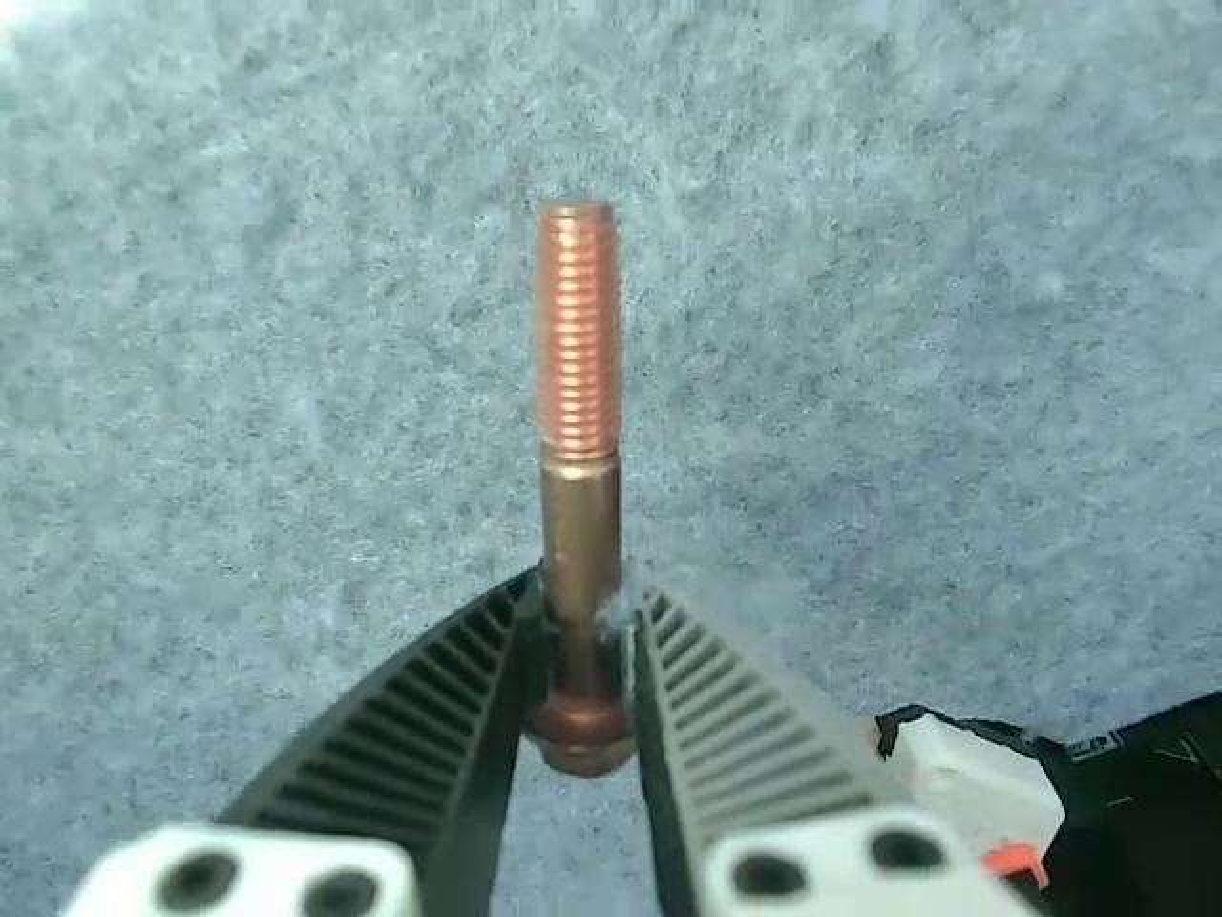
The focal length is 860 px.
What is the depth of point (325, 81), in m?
0.15
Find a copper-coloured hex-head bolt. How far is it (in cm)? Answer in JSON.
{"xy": [579, 726], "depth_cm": 11.1}
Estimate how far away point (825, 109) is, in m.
0.15
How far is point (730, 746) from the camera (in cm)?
8.9
